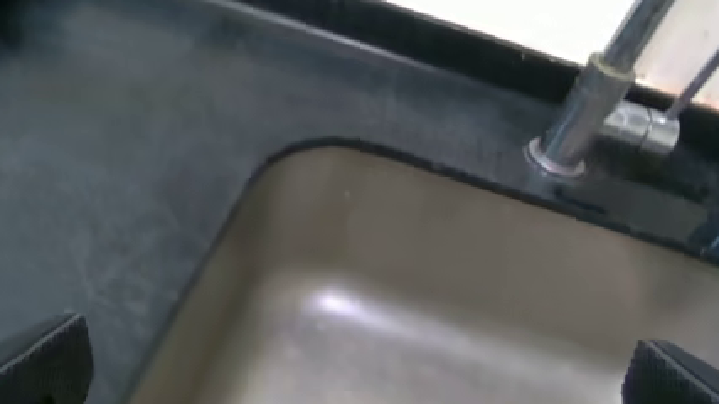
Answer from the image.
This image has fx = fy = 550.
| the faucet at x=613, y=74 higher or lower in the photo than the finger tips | higher |
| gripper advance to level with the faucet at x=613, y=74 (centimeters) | 28 |
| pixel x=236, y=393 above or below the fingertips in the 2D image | below |
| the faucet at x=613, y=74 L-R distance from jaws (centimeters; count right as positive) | 15 |
